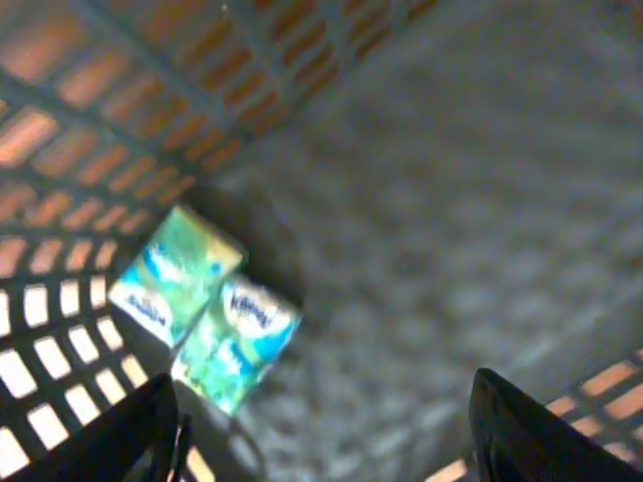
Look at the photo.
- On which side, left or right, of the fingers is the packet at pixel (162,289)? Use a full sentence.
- Measured against the claw, the packet at pixel (162,289) lies left.
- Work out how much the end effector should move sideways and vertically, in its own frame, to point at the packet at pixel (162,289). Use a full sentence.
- The in-plane displacement from the gripper axis to the packet at pixel (162,289) amounts to 9.9 centimetres to the left and 6.9 centimetres down.
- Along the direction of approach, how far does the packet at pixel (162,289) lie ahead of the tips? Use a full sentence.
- In the gripper's forward direction, the gap from the tips to the packet at pixel (162,289) measures 15.1 centimetres.
